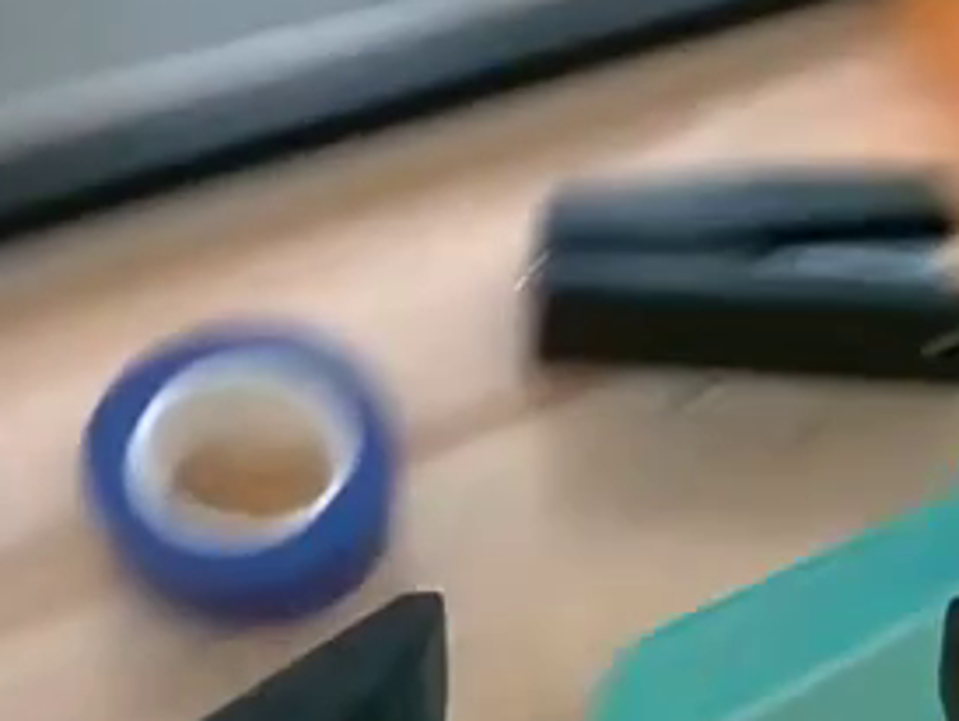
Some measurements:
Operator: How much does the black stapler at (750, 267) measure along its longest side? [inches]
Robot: Looks like 4.1 inches.
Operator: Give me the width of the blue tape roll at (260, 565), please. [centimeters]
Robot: Just about 6.1 centimeters.
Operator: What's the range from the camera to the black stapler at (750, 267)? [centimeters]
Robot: The black stapler at (750, 267) sits about 27.4 centimeters away.
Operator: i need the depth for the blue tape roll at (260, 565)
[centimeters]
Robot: 22.3 centimeters from the camera.
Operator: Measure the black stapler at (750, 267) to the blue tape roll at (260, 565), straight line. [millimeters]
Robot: ~133 millimeters
